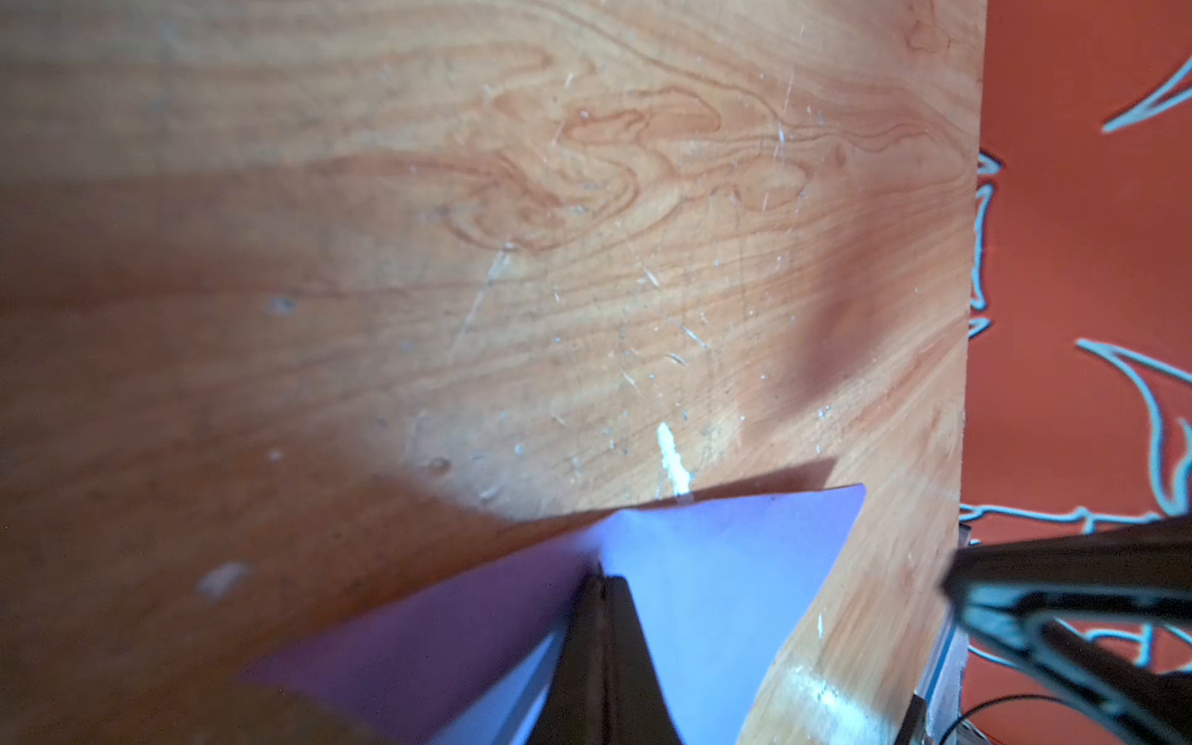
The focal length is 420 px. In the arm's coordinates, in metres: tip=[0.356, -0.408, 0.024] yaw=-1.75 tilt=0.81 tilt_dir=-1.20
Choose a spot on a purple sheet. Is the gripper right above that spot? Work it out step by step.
Purple sheet: pixel (722, 567)
Where the gripper would land: (593, 593)
Error right in the image ≈ 0.053 m
Error up in the image ≈ -0.013 m, ignoring height (the point only appears above the landing spot because of the viewpoint)
Image right, in the arm's axes = (cos(yaw), sin(yaw)) = (cos(-1.75), sin(-1.75)) = (-0.178, -0.984)
Image up, in the arm's axes = (-sin(yaw), cos(yaw)) = (0.984, -0.178)
Move = error right × image right + error up × image up = 0.053 × (-0.178, -0.984) + (-0.013) × (0.984, -0.178) = (-0.022, -0.050) m
Target = tip + move = (0.356, -0.408) + (-0.022, -0.050) = (0.334, -0.458) m
Length of the move = √((-0.022)² + (-0.050)²) = 0.055 m
Lined up (within 0.02 m)? 0.055 ≥ 0.02, so no
